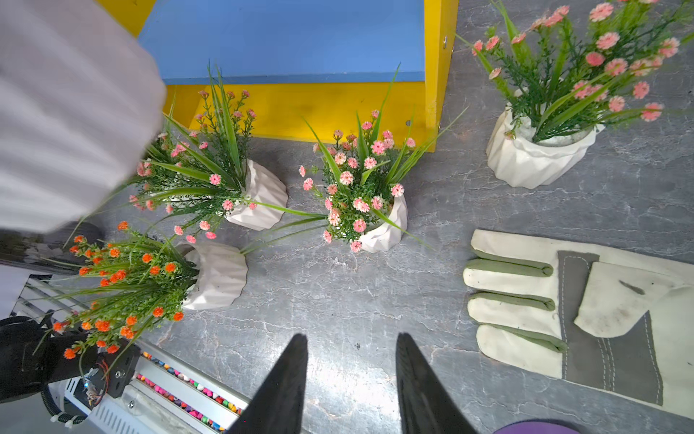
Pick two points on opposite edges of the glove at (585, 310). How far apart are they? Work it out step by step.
True size ~ 13.4 cm
Edge pixels: (570, 381), (600, 246)
Size in pixels = sqrt((600 - 570)**2 + (381 - 246)**2) = 138 px
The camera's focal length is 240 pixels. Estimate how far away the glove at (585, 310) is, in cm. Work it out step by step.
Depth = focal length * true size / size in pixels = 240 * 13.4 / 138 = 23.3 cm
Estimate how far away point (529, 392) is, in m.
0.25
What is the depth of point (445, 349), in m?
0.28
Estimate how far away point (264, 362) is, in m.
0.34
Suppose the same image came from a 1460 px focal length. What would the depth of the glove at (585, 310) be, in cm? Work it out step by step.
Depth = focal length * true size / size in pixels = 1460 * 13.4 / 138 = 141.8 cm
